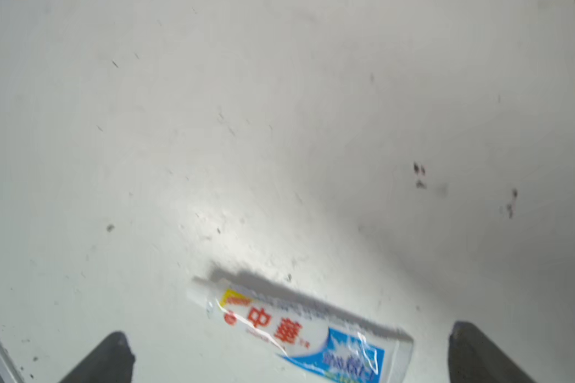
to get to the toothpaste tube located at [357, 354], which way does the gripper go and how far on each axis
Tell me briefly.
The fingertips need to go 3.8 centimetres right, 5.9 centimetres down and 4.0 centimetres forward.

